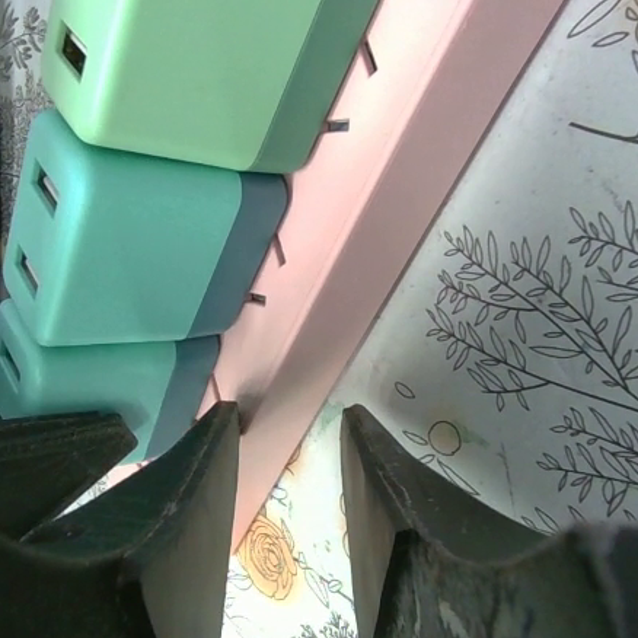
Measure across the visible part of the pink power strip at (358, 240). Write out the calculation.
Actual size ~ 2.8 cm
Opposite edges: (292, 200), (403, 267)
Size in the image = sqrt((403 - 292)**2 + (267 - 200)**2) = 130 px
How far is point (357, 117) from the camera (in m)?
0.113
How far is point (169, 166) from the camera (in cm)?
10.9
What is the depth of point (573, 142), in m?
0.114
